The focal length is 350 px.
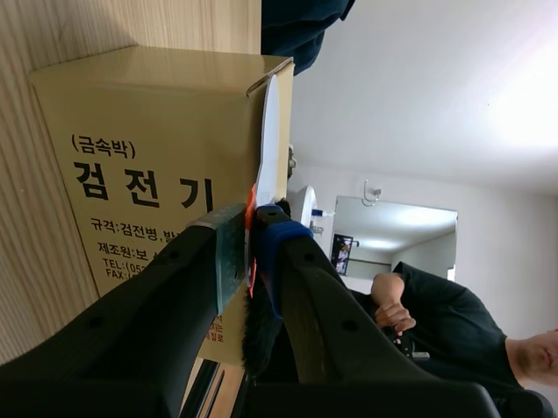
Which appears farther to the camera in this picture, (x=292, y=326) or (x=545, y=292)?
(x=545, y=292)

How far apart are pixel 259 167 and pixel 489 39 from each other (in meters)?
1.367

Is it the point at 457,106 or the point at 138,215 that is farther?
the point at 457,106

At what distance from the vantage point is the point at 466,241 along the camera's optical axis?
2336 mm

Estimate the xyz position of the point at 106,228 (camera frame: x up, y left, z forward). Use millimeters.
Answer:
(-11, 94, 188)

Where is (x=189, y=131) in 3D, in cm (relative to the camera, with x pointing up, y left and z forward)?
(3.3, 3.8, 14.5)

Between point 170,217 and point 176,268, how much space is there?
3.83 inches

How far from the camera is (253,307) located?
18.7 centimetres

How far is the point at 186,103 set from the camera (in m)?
0.139

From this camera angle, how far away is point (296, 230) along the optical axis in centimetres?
10.4

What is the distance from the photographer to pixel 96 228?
189 millimetres

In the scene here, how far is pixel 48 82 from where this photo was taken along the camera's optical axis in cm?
15.1

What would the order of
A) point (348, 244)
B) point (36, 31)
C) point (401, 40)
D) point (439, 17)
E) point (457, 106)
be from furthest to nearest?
point (348, 244) > point (457, 106) > point (401, 40) > point (439, 17) > point (36, 31)

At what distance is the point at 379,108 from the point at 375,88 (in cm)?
17.1

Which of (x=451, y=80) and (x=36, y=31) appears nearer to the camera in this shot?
(x=36, y=31)

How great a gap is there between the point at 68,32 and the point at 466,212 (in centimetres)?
260.8

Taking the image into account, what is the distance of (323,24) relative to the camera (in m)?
0.585

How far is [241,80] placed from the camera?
14.9 cm

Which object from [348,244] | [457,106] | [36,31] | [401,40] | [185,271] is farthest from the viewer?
[348,244]

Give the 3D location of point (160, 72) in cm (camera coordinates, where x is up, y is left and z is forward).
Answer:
(6.4, 5.5, 15.9)

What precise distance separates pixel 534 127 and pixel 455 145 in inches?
15.22

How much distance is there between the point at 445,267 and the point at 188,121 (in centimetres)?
264.3

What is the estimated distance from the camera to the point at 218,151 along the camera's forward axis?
0.482 ft
